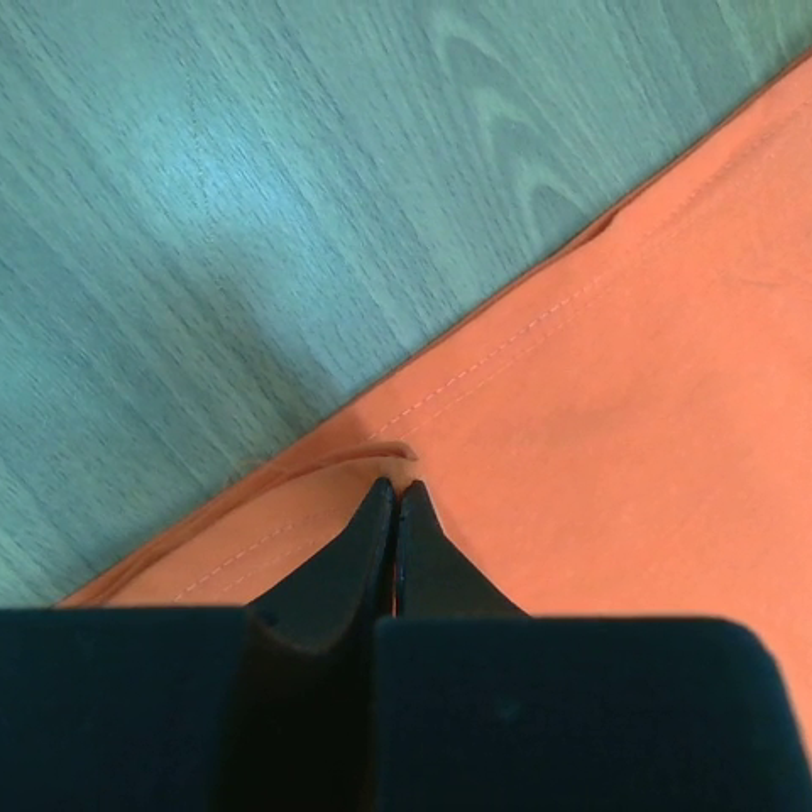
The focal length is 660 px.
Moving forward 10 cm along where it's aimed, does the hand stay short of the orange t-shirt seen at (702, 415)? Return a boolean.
False
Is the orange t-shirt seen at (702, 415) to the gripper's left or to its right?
Going by the photo, right.
